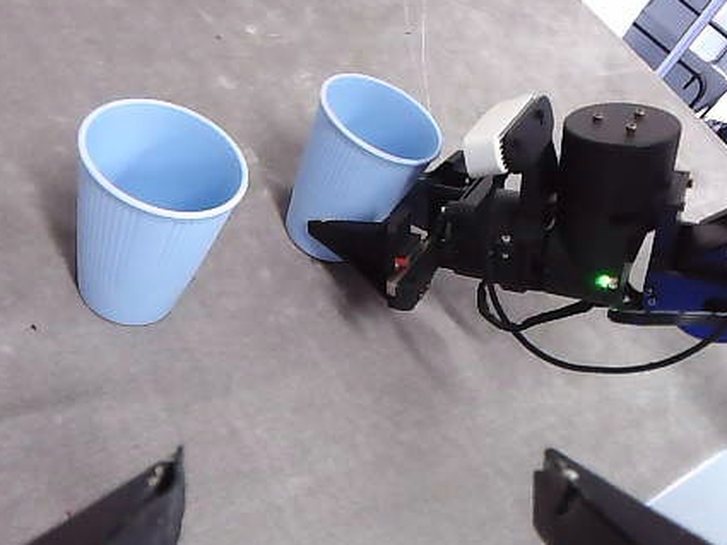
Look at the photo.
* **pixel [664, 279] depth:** 420 millimeters.
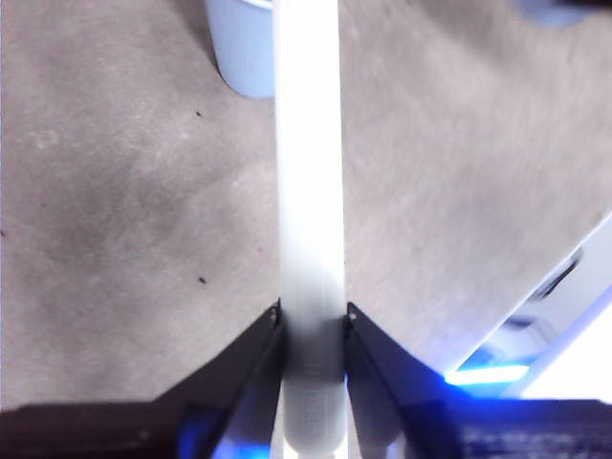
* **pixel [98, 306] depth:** 265 millimeters.
